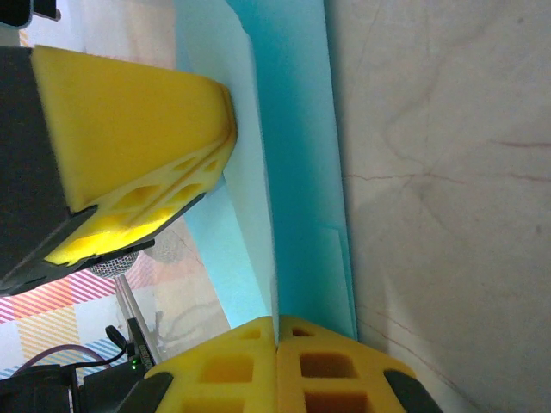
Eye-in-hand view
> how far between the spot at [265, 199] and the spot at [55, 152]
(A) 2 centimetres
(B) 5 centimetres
(B) 5 centimetres
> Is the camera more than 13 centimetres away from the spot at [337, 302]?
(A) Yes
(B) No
(B) No
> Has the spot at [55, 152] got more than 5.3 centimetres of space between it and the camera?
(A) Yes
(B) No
(A) Yes
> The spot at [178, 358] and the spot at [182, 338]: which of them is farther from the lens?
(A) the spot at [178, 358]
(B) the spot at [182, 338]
(B) the spot at [182, 338]
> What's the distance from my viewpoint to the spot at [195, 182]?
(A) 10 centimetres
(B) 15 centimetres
(A) 10 centimetres
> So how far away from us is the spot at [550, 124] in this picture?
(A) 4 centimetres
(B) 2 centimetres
(A) 4 centimetres
